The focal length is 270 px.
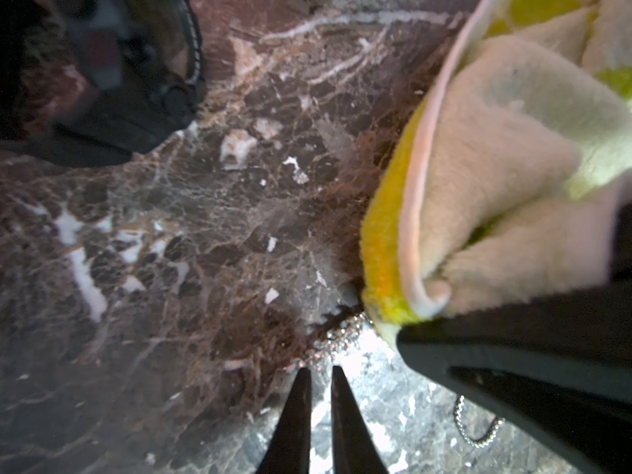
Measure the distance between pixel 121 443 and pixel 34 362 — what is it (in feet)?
0.136

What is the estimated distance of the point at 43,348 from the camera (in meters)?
0.097

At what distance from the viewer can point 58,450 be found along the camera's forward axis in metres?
0.098

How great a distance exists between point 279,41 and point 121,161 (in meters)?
0.078

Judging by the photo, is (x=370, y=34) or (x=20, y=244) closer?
(x=20, y=244)

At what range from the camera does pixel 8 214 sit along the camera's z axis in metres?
0.095

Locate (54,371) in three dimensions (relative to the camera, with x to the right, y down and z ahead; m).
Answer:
(-0.094, 0.045, 0.098)

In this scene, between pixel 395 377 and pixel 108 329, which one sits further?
pixel 395 377

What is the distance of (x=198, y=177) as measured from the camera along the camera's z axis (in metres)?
0.107

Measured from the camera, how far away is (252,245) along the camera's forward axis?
0.365 feet

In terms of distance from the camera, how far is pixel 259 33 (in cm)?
11.2

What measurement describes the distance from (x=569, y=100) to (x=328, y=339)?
0.403 ft

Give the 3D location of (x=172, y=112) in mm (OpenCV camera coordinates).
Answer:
(-44, -36, 81)

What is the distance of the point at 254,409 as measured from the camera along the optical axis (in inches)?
4.39

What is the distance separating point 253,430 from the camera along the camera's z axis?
0.366ft

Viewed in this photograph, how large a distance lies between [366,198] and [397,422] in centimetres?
9.8
